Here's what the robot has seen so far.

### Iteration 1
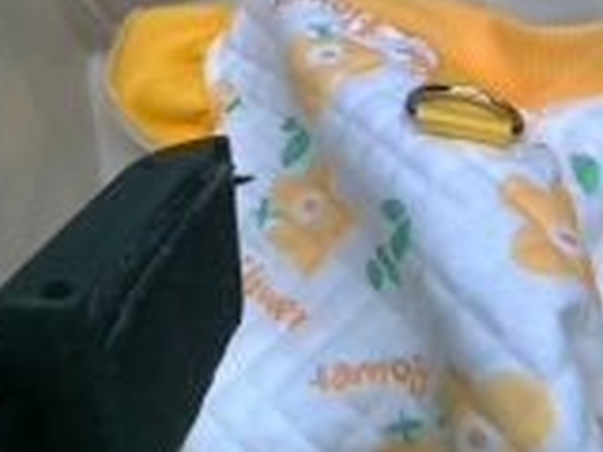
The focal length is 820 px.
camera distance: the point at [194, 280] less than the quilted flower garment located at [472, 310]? Yes.
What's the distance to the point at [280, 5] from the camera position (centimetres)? 21.7

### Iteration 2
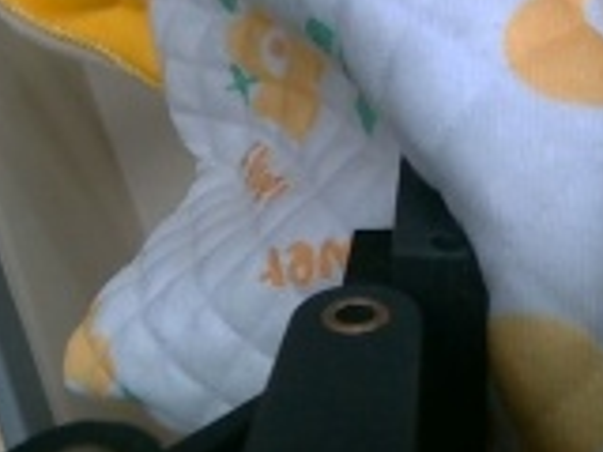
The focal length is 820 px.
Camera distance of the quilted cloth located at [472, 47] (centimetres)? 8.0

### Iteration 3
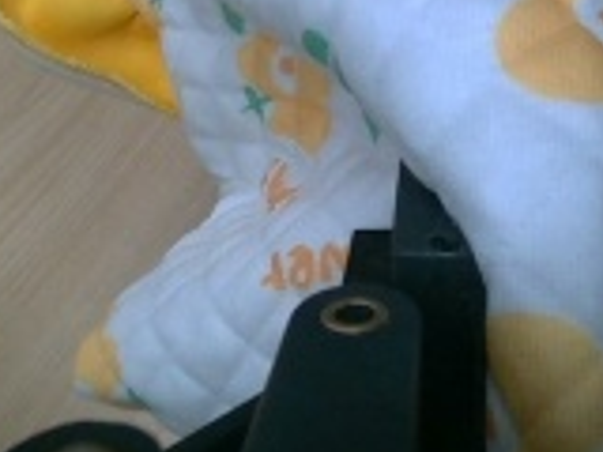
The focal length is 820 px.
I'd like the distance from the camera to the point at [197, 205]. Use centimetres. 30.0
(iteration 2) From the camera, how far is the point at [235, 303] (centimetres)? 11.6

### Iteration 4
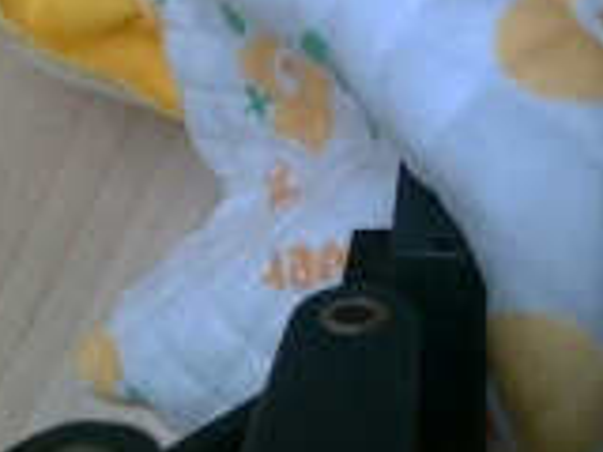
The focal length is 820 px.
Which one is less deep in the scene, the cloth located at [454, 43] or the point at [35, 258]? cloth located at [454, 43]
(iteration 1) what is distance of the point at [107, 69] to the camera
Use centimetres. 25.7
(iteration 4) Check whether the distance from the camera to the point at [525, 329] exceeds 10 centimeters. No.

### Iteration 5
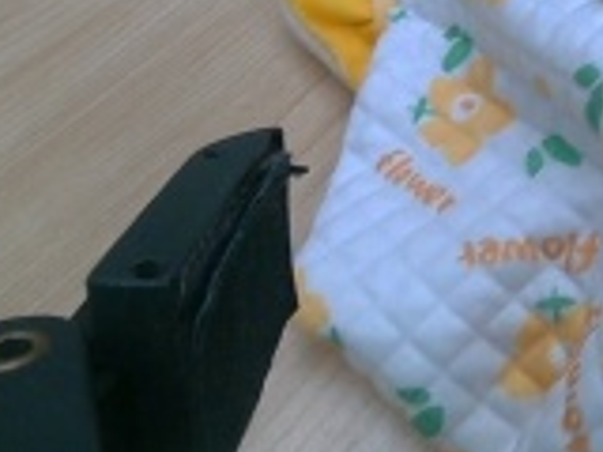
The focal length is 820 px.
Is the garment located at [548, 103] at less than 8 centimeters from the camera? No.
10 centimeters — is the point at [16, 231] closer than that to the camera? No.
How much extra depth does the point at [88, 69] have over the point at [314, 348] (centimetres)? 4.9
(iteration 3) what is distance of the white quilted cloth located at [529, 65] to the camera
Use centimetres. 8.3
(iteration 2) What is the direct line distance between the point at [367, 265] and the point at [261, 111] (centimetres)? 5.4
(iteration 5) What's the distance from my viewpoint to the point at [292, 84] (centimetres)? 25.3
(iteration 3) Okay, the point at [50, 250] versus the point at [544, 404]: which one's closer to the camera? point at [544, 404]
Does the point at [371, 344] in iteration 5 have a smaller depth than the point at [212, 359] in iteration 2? No.
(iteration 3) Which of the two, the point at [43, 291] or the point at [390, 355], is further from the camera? point at [43, 291]
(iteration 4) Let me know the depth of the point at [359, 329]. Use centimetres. 7.3
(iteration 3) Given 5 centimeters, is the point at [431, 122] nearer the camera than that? No.
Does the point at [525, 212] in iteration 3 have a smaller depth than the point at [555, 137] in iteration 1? Yes.
